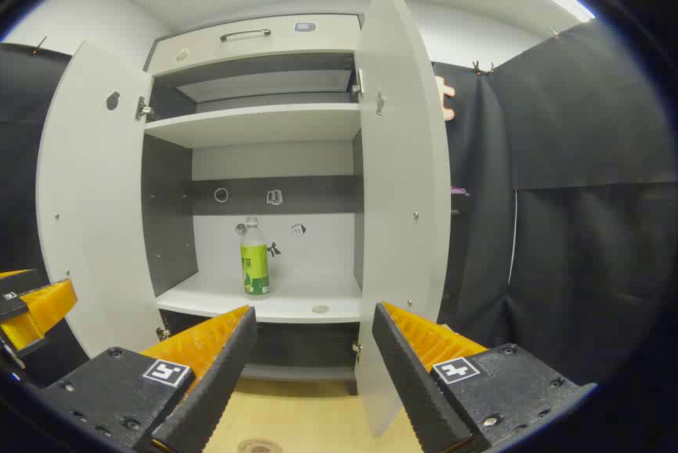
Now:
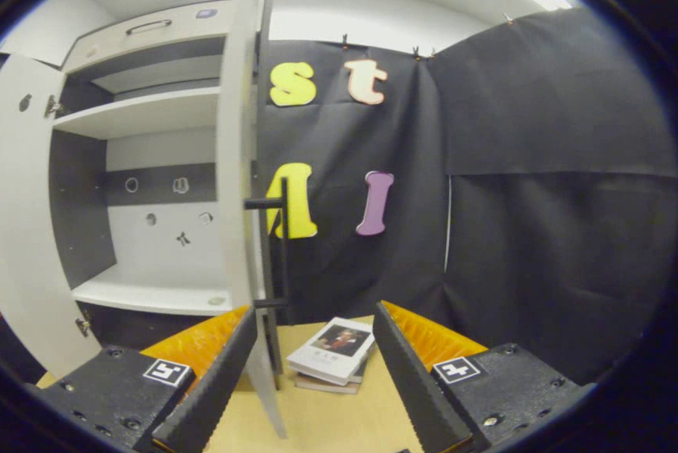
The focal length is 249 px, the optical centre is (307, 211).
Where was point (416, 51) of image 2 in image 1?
[476, 66]
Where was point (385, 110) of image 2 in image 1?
[456, 126]
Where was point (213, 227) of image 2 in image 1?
[306, 238]
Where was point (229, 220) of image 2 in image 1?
[439, 231]
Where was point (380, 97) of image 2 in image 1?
[450, 113]
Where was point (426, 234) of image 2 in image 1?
[494, 246]
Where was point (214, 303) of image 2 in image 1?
[318, 311]
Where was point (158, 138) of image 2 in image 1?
[250, 149]
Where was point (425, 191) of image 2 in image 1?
[494, 205]
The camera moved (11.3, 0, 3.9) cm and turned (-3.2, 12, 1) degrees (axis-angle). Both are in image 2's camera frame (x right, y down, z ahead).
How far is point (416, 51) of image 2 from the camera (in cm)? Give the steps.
In image 1: (476, 66)
Lens distortion: too large to triangulate
Estimated depth ≈ 87.8 cm
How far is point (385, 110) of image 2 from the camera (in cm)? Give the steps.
In image 1: (456, 126)
Lens distortion: too large to triangulate
Estimated depth ≈ 91.1 cm
